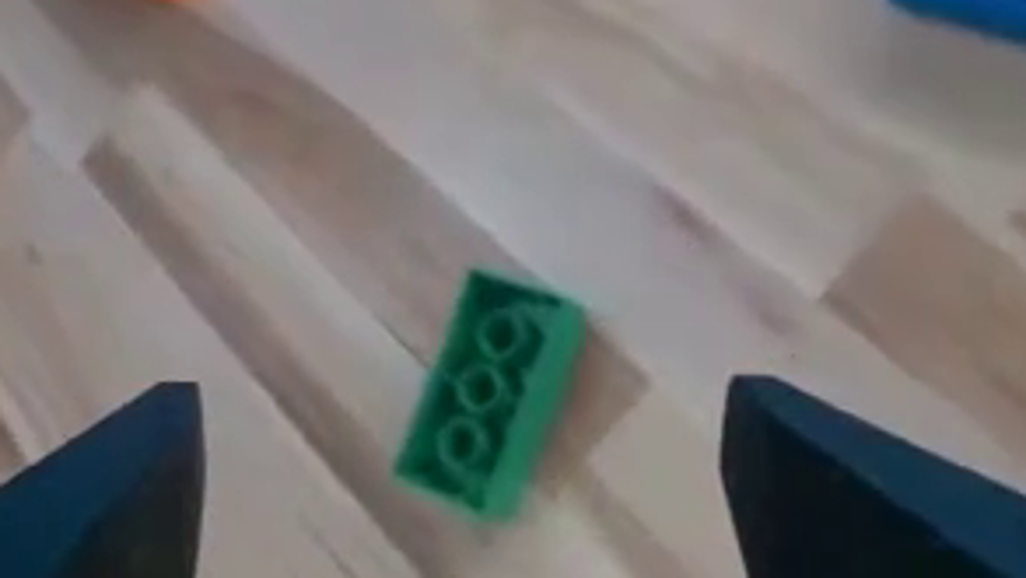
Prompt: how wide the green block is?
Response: 3.9 cm.

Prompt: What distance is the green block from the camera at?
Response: 32.0 cm.

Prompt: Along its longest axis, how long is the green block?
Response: 6.6 cm.

